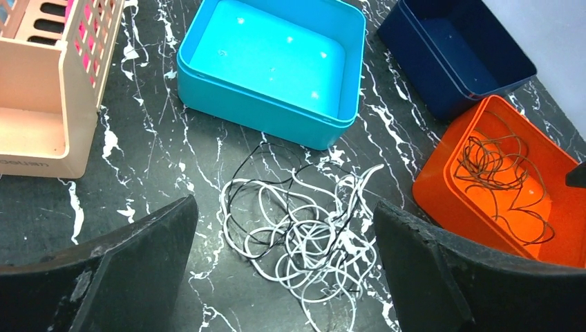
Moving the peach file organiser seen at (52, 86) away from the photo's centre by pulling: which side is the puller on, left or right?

left

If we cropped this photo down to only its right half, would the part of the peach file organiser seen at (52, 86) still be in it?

no

